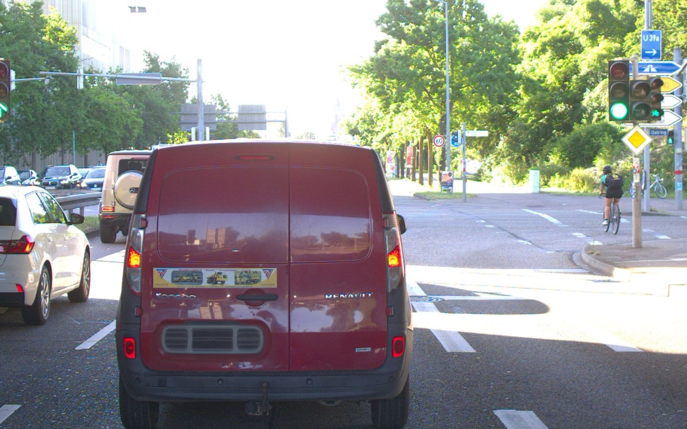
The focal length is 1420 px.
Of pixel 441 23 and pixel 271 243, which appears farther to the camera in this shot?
pixel 441 23

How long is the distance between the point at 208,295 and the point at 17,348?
537cm

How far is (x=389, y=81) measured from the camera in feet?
257

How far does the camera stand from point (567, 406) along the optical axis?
9.65 metres

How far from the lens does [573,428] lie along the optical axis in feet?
28.8

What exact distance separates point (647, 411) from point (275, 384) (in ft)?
9.67

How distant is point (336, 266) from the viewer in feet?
25.7

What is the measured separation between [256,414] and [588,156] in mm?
72438

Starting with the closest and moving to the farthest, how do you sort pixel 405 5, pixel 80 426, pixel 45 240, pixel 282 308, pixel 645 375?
pixel 282 308 < pixel 80 426 < pixel 645 375 < pixel 45 240 < pixel 405 5

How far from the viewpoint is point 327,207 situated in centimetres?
787

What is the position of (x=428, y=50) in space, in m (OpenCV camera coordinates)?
(4.34, -8.36, 72.69)

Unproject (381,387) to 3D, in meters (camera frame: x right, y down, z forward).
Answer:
(0.21, 0.95, 7.85)

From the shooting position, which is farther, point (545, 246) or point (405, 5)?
point (405, 5)

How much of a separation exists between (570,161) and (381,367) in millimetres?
71037

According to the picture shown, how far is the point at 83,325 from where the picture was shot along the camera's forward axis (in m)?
14.5

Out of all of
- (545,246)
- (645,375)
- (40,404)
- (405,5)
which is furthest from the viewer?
(405,5)

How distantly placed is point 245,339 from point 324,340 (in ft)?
1.44

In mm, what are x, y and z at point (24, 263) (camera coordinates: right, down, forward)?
(-3081, 473, 13629)

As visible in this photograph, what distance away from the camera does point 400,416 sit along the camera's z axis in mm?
8219

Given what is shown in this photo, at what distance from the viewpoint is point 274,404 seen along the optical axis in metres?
7.70

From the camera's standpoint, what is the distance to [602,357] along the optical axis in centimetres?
1226

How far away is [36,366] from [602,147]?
68805 mm

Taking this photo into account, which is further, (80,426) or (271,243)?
(80,426)
